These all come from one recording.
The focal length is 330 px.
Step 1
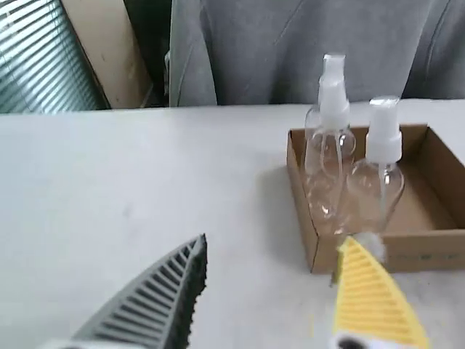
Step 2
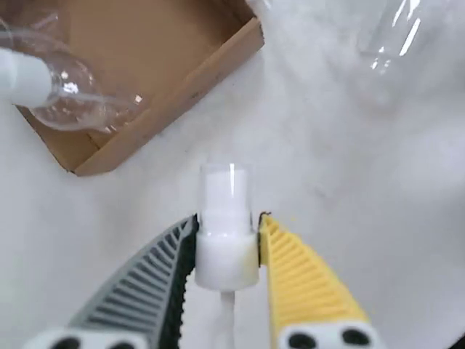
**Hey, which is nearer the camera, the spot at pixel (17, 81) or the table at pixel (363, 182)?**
The spot at pixel (17, 81).

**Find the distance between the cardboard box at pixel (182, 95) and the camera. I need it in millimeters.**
Roughly 212 mm.

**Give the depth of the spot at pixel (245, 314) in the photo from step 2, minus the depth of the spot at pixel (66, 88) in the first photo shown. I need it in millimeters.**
-850 mm.

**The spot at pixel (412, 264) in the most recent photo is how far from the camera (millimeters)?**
Roughly 239 mm.

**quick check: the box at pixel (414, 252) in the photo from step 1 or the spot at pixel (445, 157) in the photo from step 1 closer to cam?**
The box at pixel (414, 252) in the photo from step 1.

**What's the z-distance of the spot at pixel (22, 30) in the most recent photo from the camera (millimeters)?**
Roughly 261 mm.

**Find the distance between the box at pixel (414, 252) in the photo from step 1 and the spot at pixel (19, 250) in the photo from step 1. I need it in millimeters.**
Roughly 360 mm.

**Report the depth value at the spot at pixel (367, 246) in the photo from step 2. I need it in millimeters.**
Roughly 242 mm.

